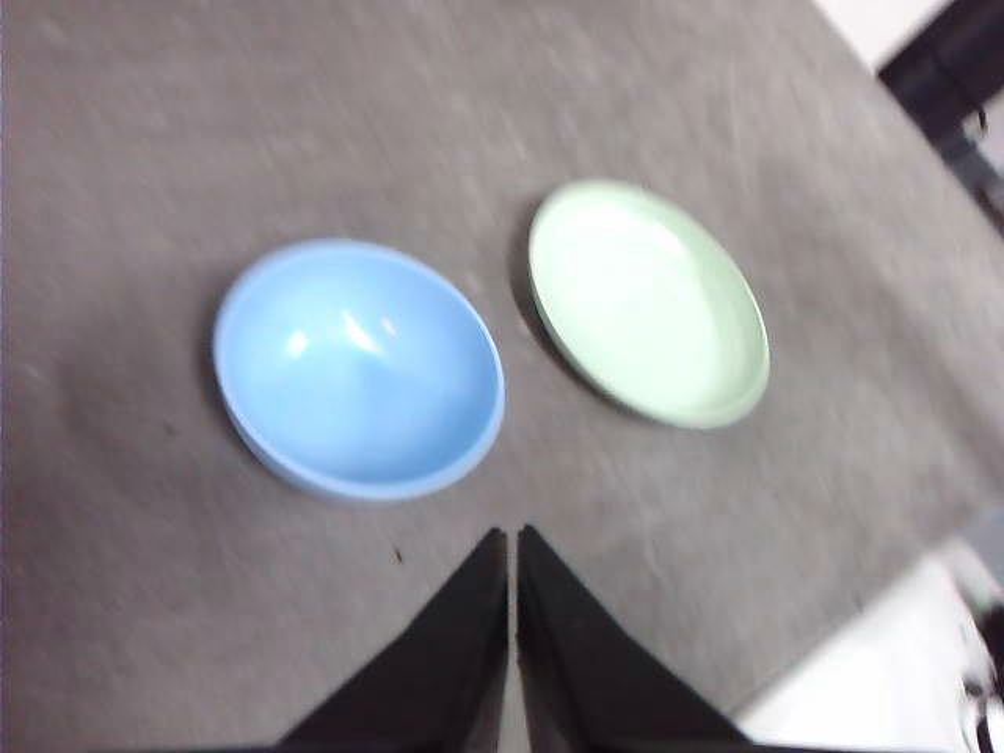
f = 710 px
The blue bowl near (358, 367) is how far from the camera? 37.4cm or so.
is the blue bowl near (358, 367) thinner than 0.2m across Yes.
